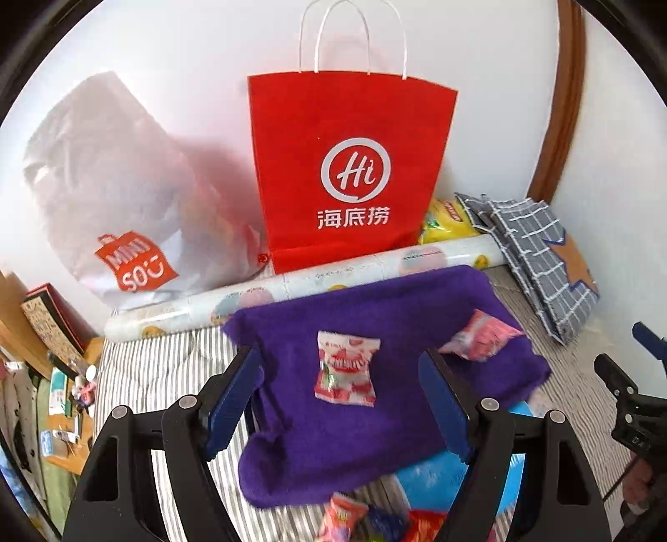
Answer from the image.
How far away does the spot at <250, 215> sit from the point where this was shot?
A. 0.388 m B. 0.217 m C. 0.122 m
A. 0.388 m
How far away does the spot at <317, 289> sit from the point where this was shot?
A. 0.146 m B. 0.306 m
B. 0.306 m
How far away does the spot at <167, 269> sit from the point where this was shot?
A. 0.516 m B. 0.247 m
B. 0.247 m
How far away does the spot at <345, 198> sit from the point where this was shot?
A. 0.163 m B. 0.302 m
B. 0.302 m
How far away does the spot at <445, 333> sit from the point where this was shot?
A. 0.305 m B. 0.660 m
A. 0.305 m
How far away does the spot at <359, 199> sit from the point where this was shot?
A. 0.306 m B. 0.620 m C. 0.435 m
A. 0.306 m
